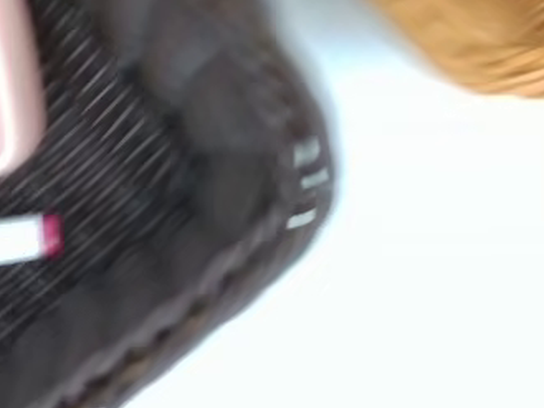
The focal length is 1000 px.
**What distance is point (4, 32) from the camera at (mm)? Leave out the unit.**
290

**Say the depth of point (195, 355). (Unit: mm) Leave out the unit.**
376

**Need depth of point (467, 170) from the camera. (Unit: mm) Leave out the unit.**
373

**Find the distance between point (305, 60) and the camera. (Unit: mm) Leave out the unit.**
370

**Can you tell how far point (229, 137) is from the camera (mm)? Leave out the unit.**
315

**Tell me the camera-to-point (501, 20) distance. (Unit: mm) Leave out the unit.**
342

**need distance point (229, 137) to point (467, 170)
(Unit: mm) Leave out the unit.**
102

